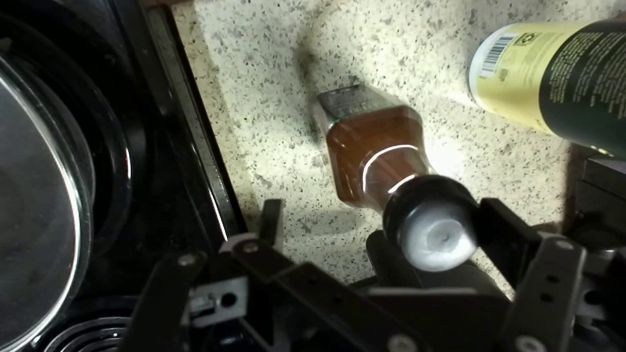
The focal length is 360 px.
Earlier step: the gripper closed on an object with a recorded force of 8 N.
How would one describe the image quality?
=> Somewhat soft and grainy, with bright glare
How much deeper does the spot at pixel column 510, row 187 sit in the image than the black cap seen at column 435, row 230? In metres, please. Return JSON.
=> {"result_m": 0.248}
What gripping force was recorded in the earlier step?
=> 8 N
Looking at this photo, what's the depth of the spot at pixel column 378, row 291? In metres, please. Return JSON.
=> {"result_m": 0.103}
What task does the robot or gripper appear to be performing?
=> The gripper appears to be grasping or handling a bottle on a countertop.
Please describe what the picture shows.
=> A dark gripper is positioned around a black-capped bottle of brown contents on a speckled countertop, beside a black stove with a pan and near another container lying on its side.
